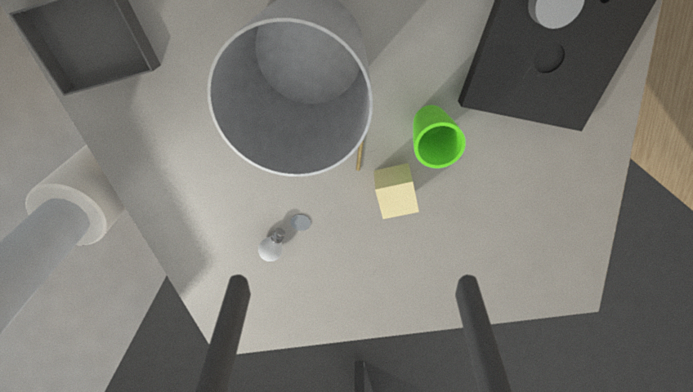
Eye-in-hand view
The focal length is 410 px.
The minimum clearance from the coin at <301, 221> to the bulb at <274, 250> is 0.011 meters.
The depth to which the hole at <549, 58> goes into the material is 0.004 meters.
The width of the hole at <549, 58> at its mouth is 0.027 meters.
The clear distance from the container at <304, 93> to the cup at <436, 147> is 0.063 meters.
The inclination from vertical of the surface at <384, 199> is 90 deg.
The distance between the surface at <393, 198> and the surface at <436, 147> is 0.070 meters.
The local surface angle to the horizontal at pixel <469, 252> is 0 deg.
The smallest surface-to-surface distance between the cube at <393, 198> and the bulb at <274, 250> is 0.121 meters.
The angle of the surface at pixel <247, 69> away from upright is 1 deg.
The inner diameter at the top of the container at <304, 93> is 0.105 meters.
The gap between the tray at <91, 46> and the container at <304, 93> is 0.093 meters.
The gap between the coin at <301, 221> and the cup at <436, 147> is 0.164 meters.
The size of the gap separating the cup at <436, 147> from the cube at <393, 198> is 0.031 meters.
